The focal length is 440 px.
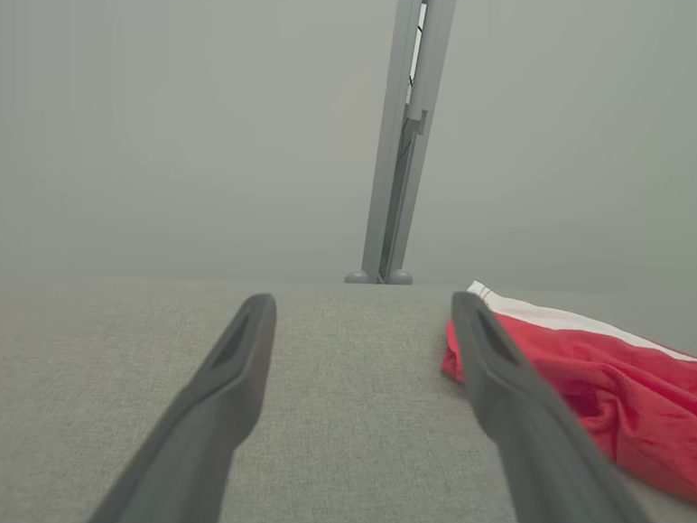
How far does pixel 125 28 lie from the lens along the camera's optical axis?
0.521 m

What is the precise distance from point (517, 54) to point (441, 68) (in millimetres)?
107

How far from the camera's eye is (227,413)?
2.97 inches

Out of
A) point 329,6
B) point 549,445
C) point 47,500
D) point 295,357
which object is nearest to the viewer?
point 549,445

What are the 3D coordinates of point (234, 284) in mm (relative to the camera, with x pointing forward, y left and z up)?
(418, 106, -22)

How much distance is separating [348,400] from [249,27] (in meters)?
0.464

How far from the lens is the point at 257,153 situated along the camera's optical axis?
60.6cm

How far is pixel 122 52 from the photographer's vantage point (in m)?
0.535

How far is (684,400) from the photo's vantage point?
27.1 cm

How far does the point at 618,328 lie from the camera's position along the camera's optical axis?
1.292ft

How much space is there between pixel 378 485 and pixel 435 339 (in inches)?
5.55

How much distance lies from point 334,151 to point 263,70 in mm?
137

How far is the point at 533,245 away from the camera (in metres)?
0.722

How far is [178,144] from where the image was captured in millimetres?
592

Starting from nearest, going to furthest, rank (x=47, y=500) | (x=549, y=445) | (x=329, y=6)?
(x=549, y=445)
(x=47, y=500)
(x=329, y=6)

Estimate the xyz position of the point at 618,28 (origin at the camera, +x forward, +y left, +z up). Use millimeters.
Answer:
(572, -365, 317)

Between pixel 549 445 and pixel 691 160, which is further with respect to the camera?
pixel 691 160

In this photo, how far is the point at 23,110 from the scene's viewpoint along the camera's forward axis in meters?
0.557

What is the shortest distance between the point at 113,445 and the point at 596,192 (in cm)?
70.8

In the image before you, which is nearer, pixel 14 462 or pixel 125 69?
pixel 14 462

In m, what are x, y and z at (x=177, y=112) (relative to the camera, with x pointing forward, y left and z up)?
(0.573, 0.220, 0.191)

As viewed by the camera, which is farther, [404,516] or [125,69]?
[125,69]

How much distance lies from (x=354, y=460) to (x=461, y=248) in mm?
527
